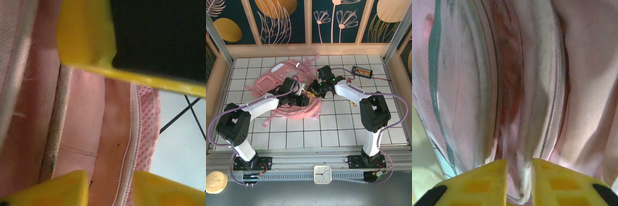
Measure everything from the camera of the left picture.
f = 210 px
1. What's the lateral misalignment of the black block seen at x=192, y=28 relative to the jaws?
right 14 mm
